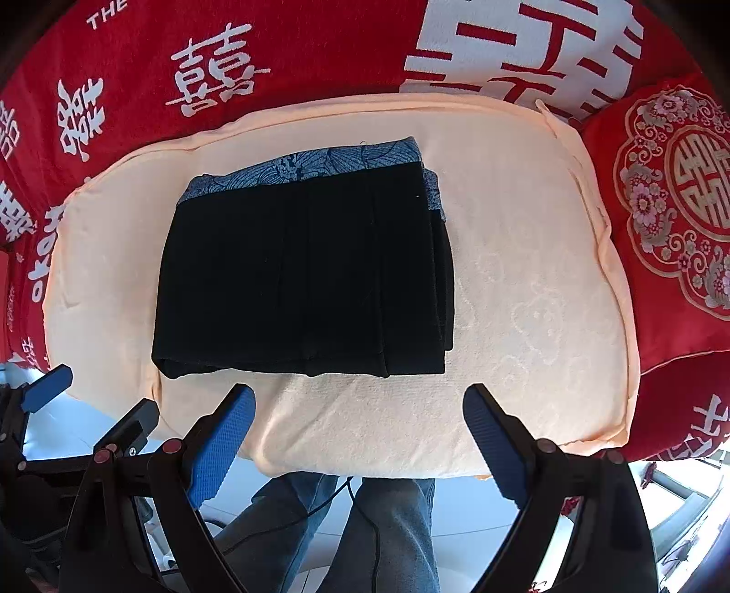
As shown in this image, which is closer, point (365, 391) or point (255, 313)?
point (255, 313)

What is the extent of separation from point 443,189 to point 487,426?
10.51 inches

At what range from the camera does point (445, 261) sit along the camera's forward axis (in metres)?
0.20

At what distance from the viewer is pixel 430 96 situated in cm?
29.7

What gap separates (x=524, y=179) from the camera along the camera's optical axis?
0.27m

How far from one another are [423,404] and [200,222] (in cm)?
28.0

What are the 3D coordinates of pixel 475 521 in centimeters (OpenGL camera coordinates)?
(40.9, -73.1, -71.8)

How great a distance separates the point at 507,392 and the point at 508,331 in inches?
2.45

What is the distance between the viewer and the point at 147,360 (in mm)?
314

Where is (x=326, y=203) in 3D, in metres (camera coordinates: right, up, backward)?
(-0.026, 0.087, -0.213)

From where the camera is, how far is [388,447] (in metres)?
0.27

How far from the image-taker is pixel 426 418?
0.26m

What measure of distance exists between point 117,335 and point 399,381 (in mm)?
412

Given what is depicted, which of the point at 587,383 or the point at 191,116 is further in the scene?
the point at 191,116

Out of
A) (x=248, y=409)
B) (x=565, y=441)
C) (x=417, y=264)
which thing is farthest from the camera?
(x=565, y=441)

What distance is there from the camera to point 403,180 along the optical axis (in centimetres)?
19.7

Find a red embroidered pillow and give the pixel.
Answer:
[675, 219]

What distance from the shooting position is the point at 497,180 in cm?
27.6
